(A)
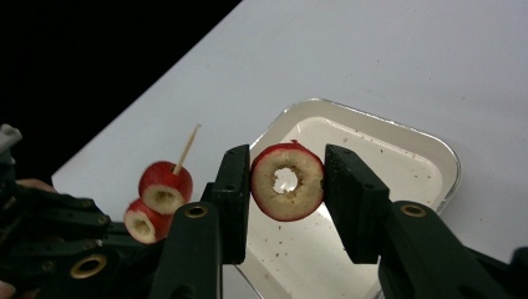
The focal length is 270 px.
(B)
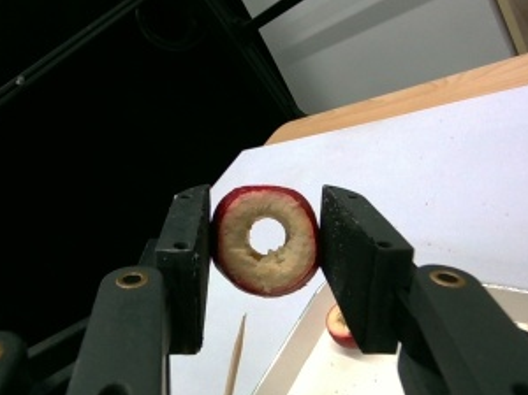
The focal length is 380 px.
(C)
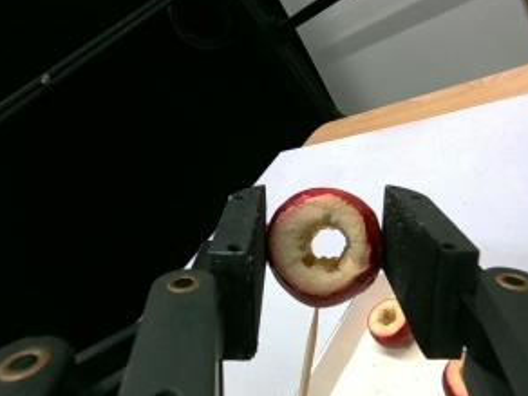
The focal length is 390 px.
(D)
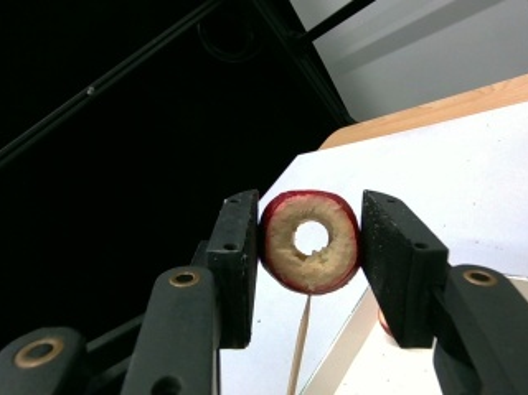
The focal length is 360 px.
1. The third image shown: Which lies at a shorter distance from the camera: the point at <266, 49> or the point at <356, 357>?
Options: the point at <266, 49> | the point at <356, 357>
the point at <356, 357>
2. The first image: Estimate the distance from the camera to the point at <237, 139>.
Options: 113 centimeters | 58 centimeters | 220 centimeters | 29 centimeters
29 centimeters
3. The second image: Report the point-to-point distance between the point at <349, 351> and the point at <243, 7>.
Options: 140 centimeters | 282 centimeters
140 centimeters
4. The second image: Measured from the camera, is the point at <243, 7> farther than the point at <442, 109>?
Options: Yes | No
Yes
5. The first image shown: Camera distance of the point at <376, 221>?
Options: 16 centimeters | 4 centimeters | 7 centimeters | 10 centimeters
7 centimeters
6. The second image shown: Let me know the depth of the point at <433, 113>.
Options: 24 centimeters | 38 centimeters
38 centimeters
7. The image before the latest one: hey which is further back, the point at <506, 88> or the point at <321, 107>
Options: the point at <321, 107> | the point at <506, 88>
the point at <321, 107>
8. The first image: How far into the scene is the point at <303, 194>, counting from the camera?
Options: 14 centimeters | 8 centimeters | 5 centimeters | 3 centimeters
8 centimeters
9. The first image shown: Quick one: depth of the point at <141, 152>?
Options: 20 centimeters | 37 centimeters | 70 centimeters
37 centimeters
